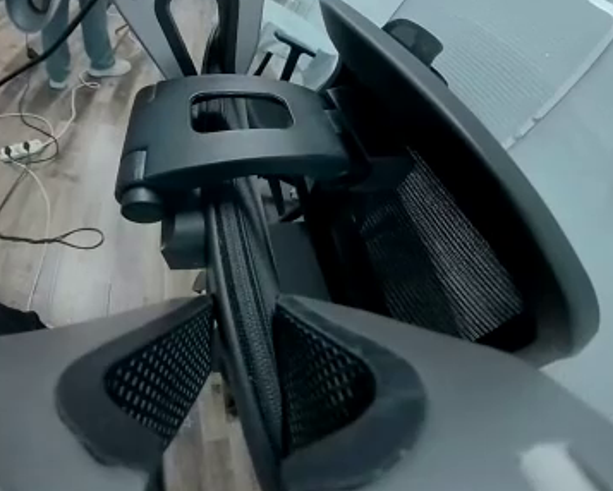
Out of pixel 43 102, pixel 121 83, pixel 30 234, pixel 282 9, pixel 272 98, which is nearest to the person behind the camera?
pixel 272 98

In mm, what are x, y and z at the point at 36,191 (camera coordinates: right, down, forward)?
(-1019, -142, 659)

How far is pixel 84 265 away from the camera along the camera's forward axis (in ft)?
2.416

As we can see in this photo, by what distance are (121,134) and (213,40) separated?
1.226 meters

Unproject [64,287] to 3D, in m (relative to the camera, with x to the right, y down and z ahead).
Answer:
(-0.793, 0.196, 0.669)

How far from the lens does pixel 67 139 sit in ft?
2.572

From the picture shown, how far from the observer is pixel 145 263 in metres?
0.887

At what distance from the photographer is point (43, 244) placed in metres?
0.648

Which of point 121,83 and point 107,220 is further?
point 121,83

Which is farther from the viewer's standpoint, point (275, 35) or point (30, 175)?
point (275, 35)

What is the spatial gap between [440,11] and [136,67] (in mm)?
1866

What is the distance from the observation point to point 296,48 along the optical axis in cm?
98.3

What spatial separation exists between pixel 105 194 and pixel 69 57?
2.715 ft

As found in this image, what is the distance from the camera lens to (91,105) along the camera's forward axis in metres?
0.902

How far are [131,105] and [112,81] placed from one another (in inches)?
9.45

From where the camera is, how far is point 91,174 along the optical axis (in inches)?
32.77

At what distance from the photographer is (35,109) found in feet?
2.260

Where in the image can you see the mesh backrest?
(459, 189)
